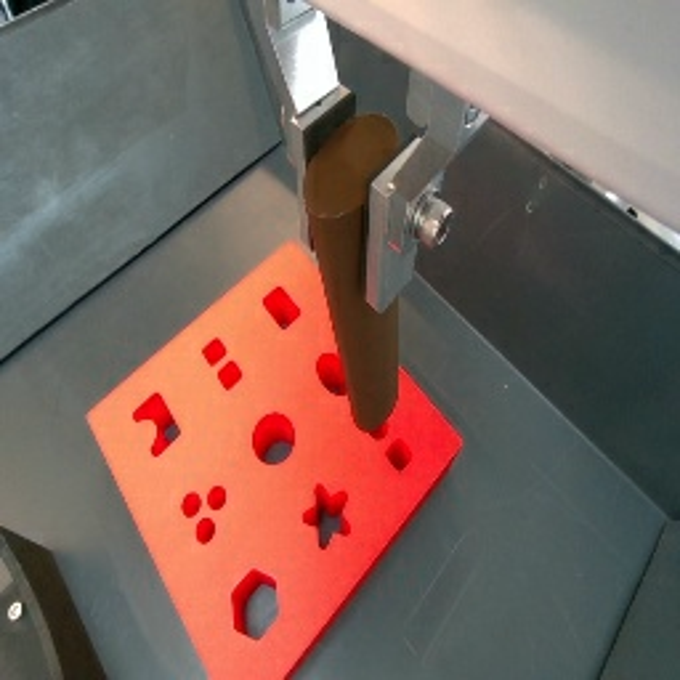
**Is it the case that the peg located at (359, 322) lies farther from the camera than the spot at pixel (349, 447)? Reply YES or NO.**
NO

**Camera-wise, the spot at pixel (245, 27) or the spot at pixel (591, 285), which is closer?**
the spot at pixel (591, 285)

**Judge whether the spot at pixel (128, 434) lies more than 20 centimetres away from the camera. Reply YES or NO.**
YES

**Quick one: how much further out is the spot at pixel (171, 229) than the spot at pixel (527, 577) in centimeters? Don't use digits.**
sixteen centimetres

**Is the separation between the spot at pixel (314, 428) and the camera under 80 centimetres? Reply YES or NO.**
YES

